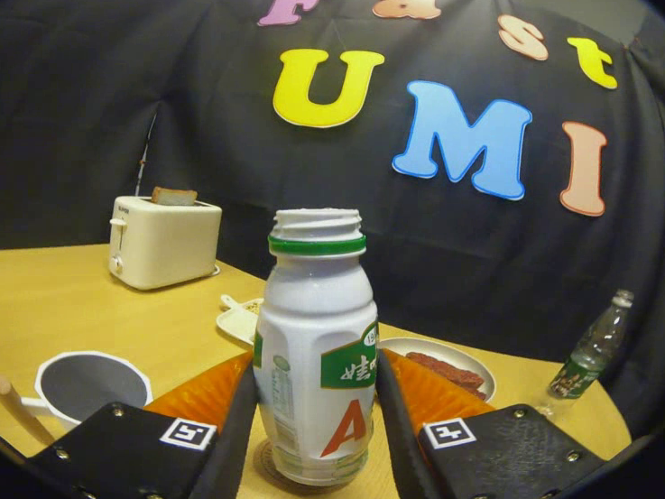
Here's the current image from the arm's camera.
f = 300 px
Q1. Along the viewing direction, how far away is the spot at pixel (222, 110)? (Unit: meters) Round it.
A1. ~0.85 m

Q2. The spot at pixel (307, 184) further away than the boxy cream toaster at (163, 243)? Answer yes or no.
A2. yes

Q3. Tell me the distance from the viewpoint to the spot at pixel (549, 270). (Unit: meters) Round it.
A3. ~0.62 m

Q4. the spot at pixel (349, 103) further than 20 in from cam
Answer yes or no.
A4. yes

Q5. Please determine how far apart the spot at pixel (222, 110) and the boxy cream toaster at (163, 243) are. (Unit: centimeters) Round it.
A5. ~63 cm

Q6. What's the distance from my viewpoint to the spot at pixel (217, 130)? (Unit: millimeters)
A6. ~866 mm

